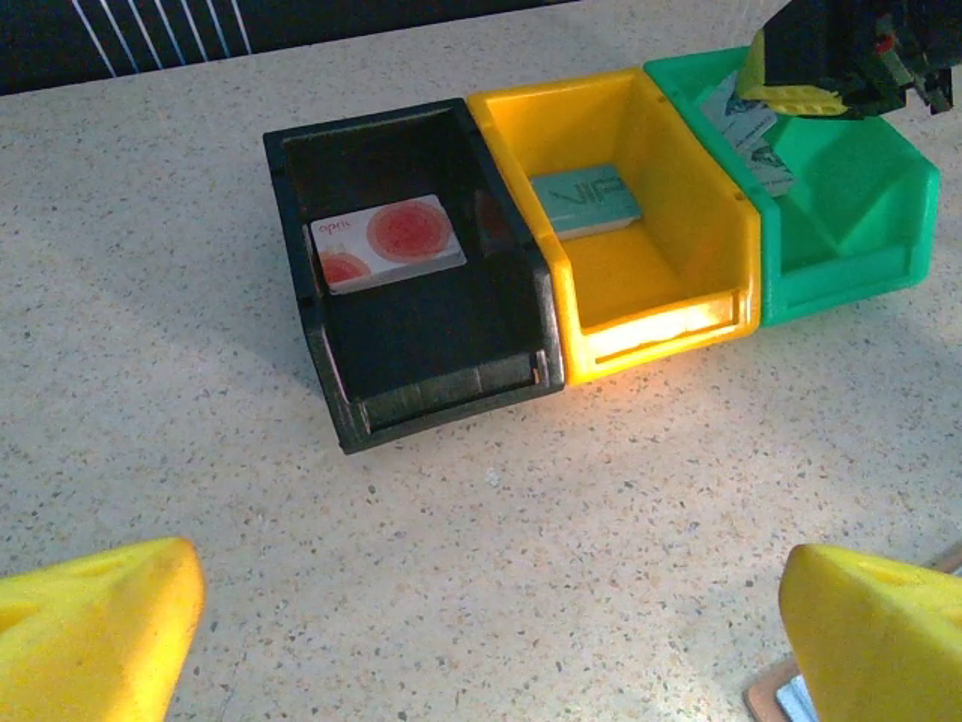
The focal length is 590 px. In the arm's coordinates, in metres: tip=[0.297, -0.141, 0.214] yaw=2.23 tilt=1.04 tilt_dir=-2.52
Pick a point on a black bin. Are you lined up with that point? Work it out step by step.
Black bin: at (436, 394)
Going straight down, the gripper lands at: (461, 675)
Offset right in the image ≈ -0.018 m
Offset up in the image ≈ 0.121 m
Image right, in the arm's axes = (cos(yaw), sin(yaw)) = (cos(2.23), sin(2.23)) = (-0.612, 0.790)
Image up, in the arm's axes = (-sin(yaw), cos(yaw)) = (-0.790, -0.612)
Move = offset right · image right + offset up · image up = -0.018 · (-0.612, 0.790) + 0.121 · (-0.790, -0.612) = (-0.085, -0.088) m
New position = tip + move = (0.297, -0.141) + (-0.085, -0.088) = (0.212, -0.229) m
Distance to move = √((-0.085)² + (-0.088)²) = 0.122 m
Lined up (within 0.02 m)? 0.122 ≥ 0.02, so no
